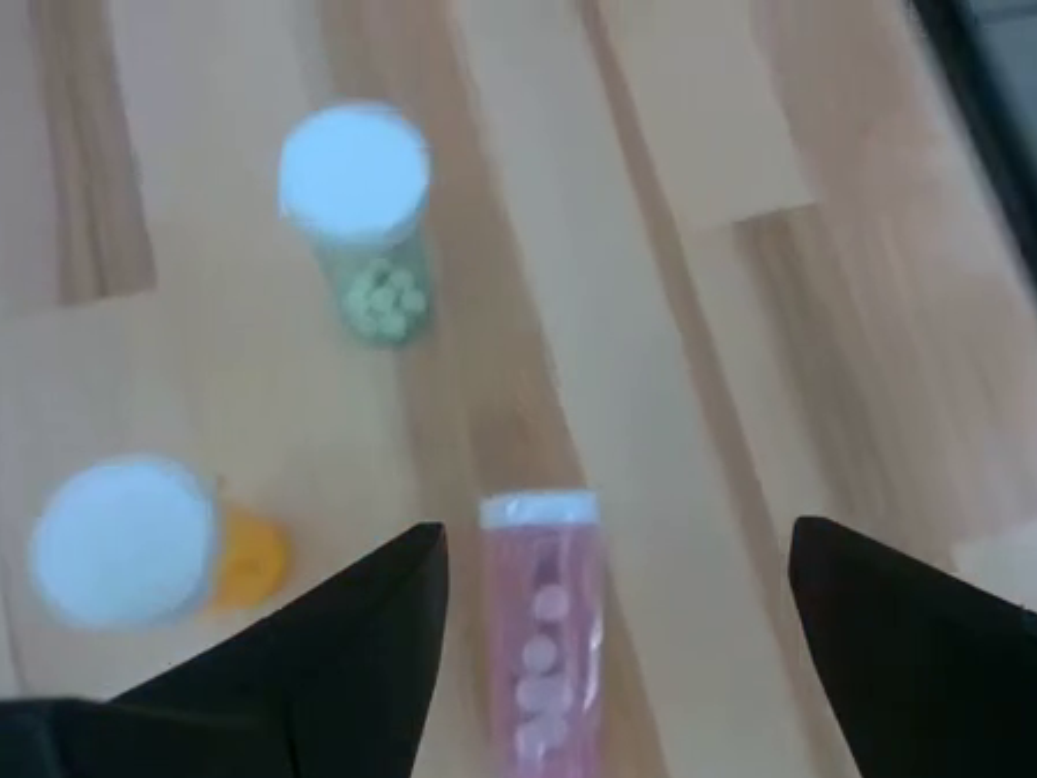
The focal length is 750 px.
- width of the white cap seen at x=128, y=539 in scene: 3 centimeters.
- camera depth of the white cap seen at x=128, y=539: 11 centimeters.
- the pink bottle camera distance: 16 centimeters.
